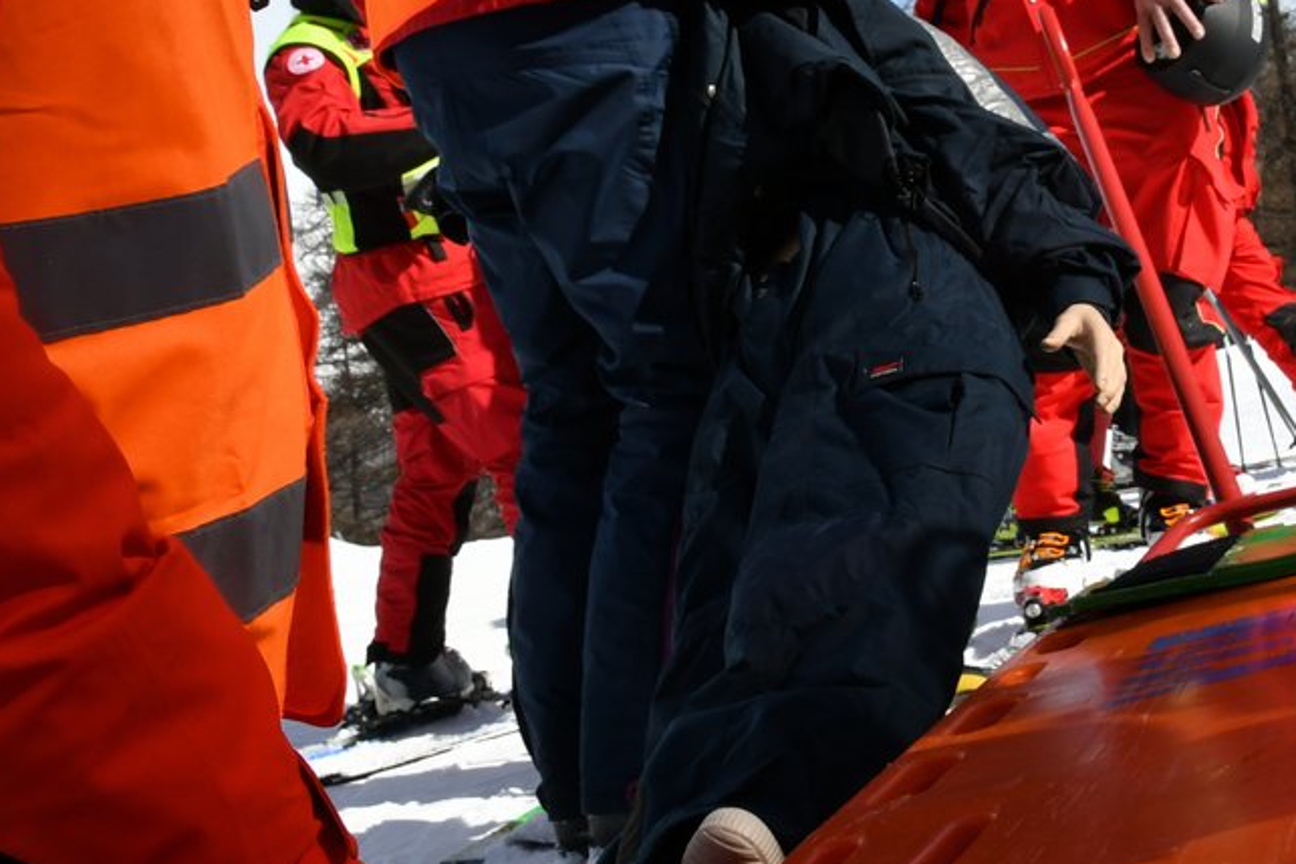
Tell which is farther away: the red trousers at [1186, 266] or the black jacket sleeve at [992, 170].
the red trousers
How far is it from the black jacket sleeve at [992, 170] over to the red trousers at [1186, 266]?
about 6 feet
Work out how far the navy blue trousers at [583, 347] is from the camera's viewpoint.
about 7 feet
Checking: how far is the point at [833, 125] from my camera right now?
about 6 feet
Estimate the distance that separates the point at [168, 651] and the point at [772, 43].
about 4 feet
